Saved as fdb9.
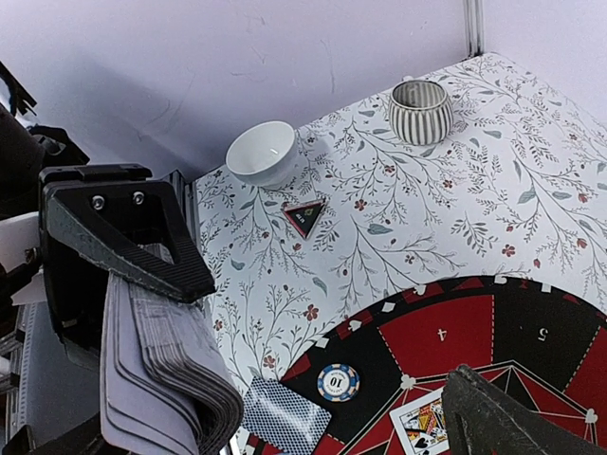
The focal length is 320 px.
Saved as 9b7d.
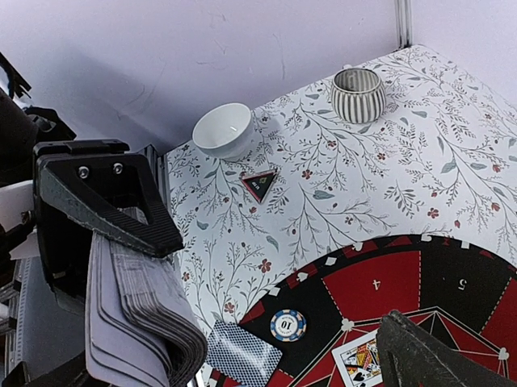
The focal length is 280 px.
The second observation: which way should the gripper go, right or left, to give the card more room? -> Left
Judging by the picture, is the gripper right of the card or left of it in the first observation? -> Left
